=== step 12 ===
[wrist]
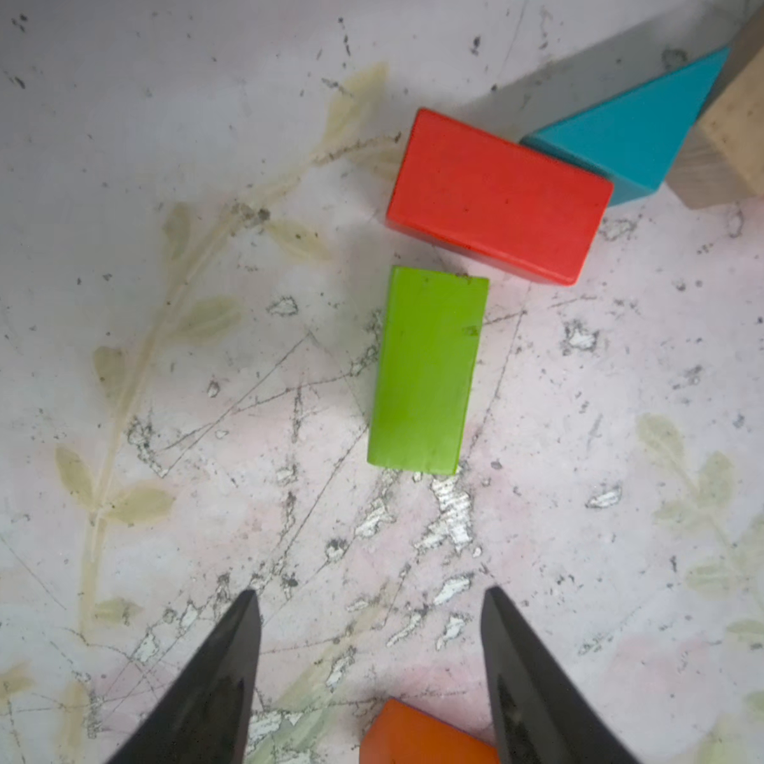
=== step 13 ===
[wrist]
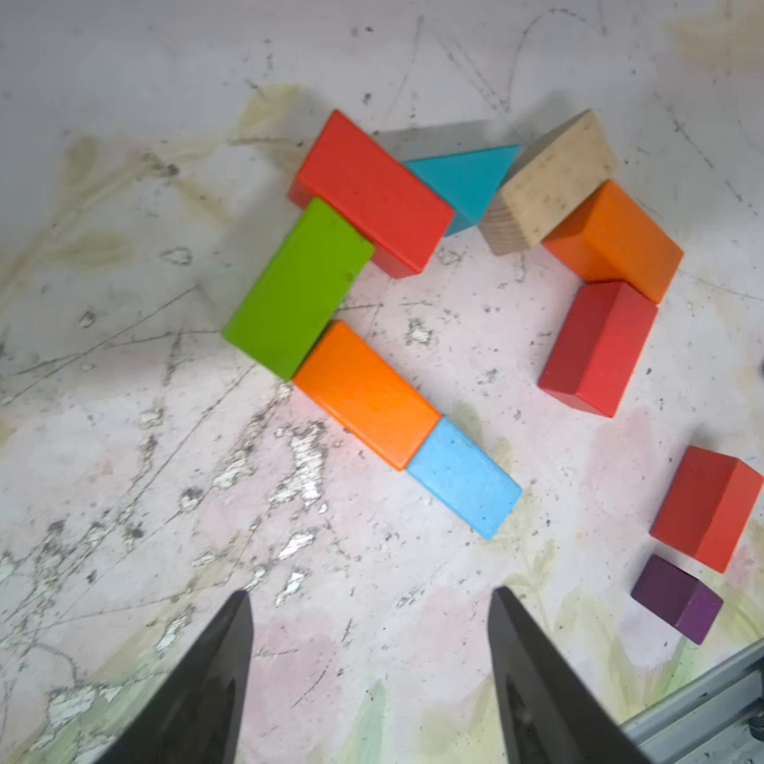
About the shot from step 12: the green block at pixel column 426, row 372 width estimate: 2.9 centimetres
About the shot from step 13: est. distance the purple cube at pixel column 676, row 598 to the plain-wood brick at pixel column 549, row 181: 23.5 centimetres
